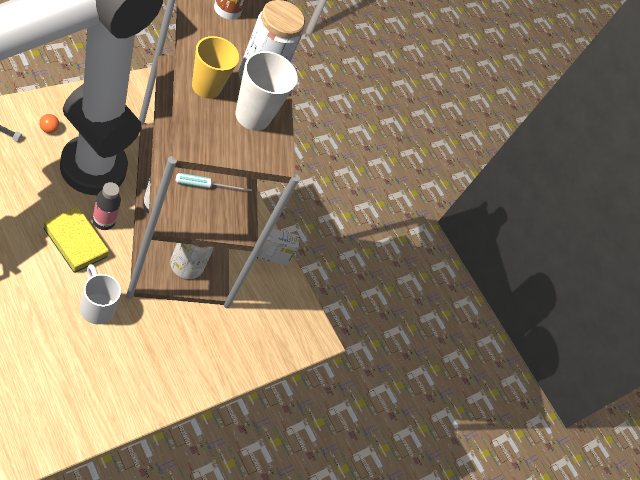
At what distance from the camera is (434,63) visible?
11.786 feet

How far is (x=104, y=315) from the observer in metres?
1.566

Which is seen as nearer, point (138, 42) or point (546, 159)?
point (546, 159)

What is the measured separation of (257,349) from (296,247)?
0.221 m

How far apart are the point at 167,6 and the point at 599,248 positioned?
156.1 centimetres

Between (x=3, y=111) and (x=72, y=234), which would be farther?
(x=3, y=111)

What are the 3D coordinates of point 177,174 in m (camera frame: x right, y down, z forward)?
(-0.253, -0.116, 1.508)

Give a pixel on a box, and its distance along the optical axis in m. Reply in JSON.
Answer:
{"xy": [279, 247], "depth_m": 1.735}

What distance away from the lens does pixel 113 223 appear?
169.1cm

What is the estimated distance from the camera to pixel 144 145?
71.15 inches

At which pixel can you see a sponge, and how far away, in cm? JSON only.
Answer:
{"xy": [75, 239], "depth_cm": 163.4}

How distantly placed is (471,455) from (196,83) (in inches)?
71.31

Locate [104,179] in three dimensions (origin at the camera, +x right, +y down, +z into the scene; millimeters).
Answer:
(-436, -122, 1714)

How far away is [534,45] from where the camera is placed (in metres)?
3.873

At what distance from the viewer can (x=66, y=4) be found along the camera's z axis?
1278 mm

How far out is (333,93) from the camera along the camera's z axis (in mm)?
3315

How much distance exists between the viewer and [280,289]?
5.776ft

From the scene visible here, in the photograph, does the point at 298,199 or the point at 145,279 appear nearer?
the point at 145,279

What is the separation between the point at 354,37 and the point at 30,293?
88.70 inches
